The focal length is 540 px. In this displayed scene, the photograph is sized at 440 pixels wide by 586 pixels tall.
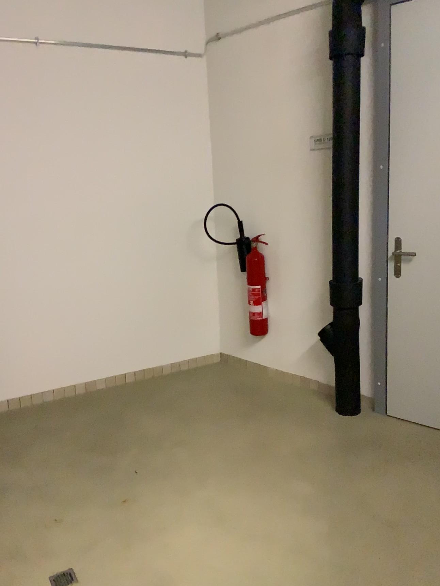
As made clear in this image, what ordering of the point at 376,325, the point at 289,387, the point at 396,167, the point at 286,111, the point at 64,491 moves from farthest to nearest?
the point at 289,387 → the point at 286,111 → the point at 376,325 → the point at 396,167 → the point at 64,491

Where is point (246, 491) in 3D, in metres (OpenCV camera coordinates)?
(0.12, 0.94, 2.61)

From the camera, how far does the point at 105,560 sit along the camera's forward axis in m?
2.20

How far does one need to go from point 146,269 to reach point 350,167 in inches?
67.6

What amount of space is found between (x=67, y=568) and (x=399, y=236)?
231 cm

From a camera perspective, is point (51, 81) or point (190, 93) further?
point (190, 93)

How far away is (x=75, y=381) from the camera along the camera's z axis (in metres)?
3.89

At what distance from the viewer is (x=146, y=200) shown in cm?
393

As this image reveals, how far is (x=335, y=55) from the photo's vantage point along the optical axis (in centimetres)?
295

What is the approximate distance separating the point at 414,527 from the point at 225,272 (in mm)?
2390

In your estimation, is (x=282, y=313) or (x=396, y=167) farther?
(x=282, y=313)

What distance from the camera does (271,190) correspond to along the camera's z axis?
12.2ft

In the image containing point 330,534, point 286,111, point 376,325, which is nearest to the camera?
point 330,534

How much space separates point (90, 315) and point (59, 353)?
336mm

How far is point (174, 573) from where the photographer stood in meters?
2.11

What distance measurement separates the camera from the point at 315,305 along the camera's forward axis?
12.0 ft

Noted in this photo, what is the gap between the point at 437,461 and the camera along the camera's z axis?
9.14 feet

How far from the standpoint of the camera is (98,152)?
369 cm

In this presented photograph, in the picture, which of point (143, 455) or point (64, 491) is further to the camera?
point (143, 455)

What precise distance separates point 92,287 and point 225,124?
1528 mm

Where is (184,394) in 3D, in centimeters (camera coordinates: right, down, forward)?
(-24, 70, 378)

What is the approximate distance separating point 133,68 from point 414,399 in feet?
9.30

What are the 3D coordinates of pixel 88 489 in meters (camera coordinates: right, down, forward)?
(-0.65, 0.96, 2.70)
